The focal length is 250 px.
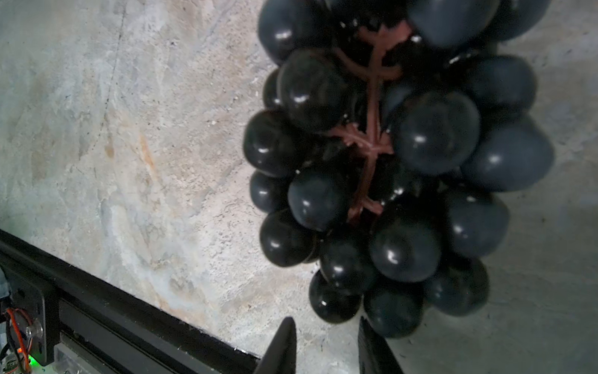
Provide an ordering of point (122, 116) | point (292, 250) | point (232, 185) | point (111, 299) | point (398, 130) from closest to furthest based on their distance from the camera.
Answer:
point (398, 130) → point (292, 250) → point (232, 185) → point (122, 116) → point (111, 299)

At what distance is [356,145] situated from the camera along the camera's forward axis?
0.245 ft

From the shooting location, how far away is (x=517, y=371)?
0.268 ft

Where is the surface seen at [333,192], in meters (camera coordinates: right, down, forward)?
(0.010, 0.001, 0.067)

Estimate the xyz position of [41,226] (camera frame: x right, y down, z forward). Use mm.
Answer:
(-238, 34, 265)

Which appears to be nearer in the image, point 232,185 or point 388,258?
point 388,258

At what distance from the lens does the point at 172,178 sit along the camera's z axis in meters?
0.168

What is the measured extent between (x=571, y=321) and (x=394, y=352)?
62mm

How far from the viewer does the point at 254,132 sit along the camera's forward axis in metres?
0.068

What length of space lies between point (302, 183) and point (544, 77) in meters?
0.084

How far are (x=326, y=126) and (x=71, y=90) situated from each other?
0.822 ft

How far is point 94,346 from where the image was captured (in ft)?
0.768

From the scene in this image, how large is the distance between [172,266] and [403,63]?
172mm

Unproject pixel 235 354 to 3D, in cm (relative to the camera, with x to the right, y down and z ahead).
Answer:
(-3.6, 9.2, 15.4)

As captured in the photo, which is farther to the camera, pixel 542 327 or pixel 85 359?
pixel 85 359

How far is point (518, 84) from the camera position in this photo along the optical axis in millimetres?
56

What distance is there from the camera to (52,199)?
25.1 centimetres

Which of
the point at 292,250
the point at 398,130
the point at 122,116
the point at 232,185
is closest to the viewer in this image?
the point at 398,130

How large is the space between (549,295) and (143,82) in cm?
23.0

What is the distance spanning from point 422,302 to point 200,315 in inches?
5.52

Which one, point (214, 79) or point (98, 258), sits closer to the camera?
point (214, 79)

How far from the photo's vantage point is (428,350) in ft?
0.317

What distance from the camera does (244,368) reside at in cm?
15.0
